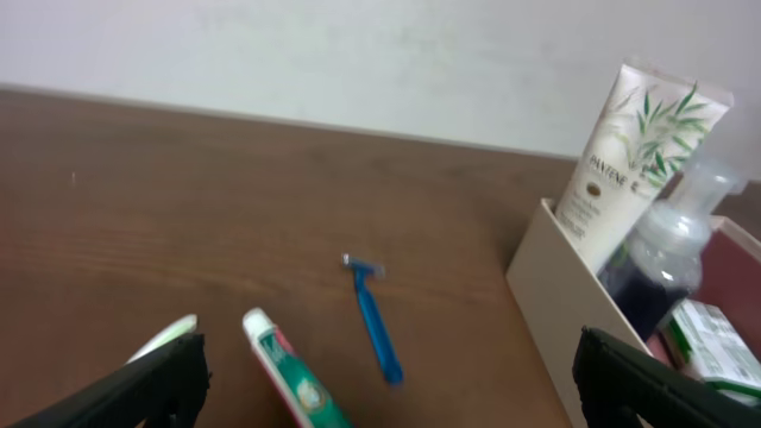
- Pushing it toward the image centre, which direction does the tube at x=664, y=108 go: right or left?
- Left.
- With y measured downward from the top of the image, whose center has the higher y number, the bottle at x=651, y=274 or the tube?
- The bottle.
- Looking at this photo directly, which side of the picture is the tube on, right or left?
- Right.
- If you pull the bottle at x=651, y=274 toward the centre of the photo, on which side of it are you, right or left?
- Left.
